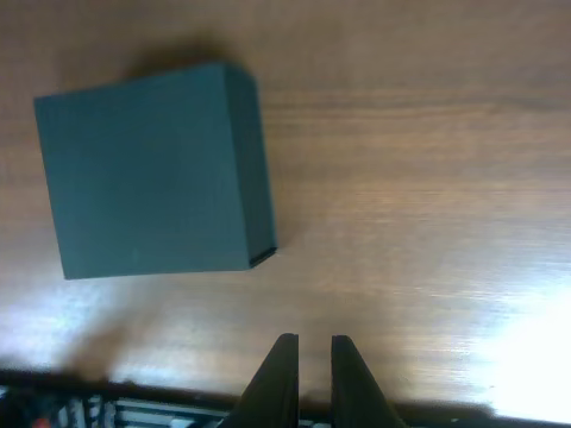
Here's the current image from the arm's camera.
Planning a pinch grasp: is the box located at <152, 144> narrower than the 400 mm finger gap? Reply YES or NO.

YES

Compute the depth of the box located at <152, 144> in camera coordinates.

From where the picture was taken, the box located at <152, 144> is about 35.0 cm away.

